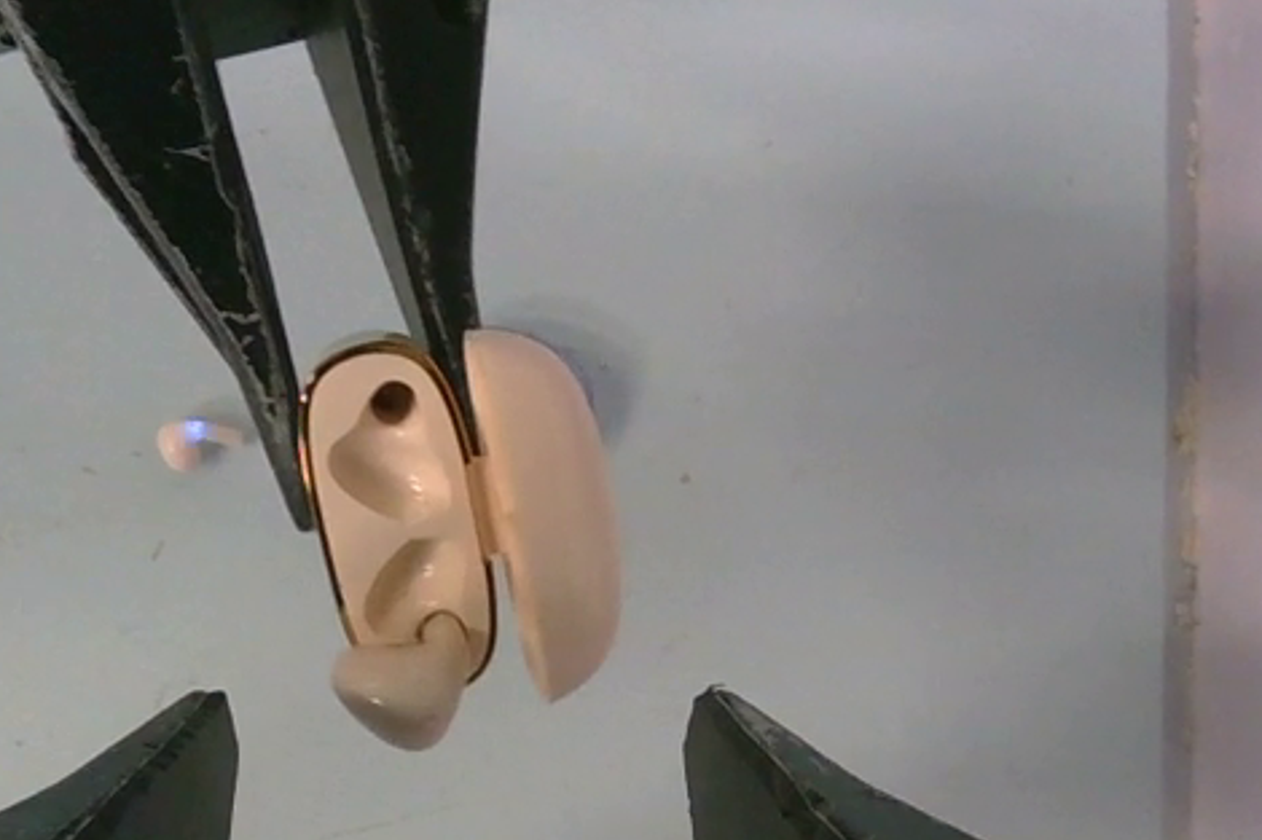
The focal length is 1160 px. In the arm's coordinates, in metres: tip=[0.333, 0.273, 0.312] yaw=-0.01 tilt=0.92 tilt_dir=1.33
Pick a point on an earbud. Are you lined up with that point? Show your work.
Earbud: at (404, 693)
Where the gripper would land if lowered straight down: (445, 708)
Error right in the image ~ -0.006 m
Error up in the image ~ 0.002 m
Image right, in the arm's axes = (cos(yaw), sin(yaw)) = (cos(-0.01), sin(-0.01)) = (1.000, -0.010)
Image up, in the arm's axes = (-sin(yaw), cos(yaw)) = (0.010, 1.000)
Move = error right * image right + error up * image up = -0.006 * (1.000, -0.010) + 0.002 * (0.010, 1.000) = (-0.006, 0.002) m
Goal = tip + move = (0.333, 0.273) + (-0.006, 0.002) = (0.327, 0.275) m
Length of the move = sqrt((-0.006)**2 + 0.002**2) = 0.006 m
Lined up (within 0.02 m)? 0.006 < 0.02, so yes
